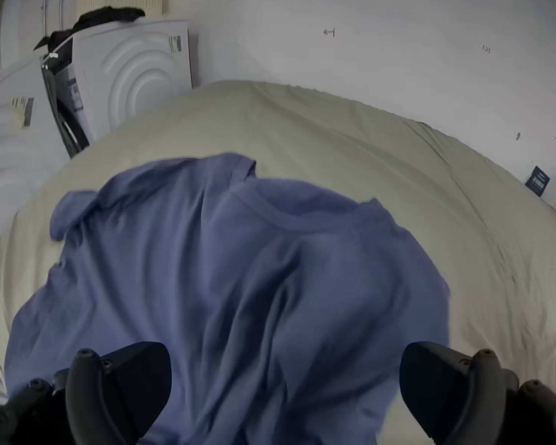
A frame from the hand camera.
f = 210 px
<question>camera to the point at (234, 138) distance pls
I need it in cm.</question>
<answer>Around 36.2 centimetres</answer>
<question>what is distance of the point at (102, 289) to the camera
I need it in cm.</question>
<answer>Around 15.6 centimetres</answer>
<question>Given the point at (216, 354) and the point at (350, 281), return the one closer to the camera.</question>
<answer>The point at (216, 354)</answer>
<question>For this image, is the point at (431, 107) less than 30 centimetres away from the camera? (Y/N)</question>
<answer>N</answer>
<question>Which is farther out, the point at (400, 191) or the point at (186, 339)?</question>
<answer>The point at (400, 191)</answer>
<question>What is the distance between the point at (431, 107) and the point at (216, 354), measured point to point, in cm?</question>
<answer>Around 106.8 centimetres</answer>
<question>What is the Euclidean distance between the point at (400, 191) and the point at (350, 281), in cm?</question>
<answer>Around 19.8 centimetres</answer>
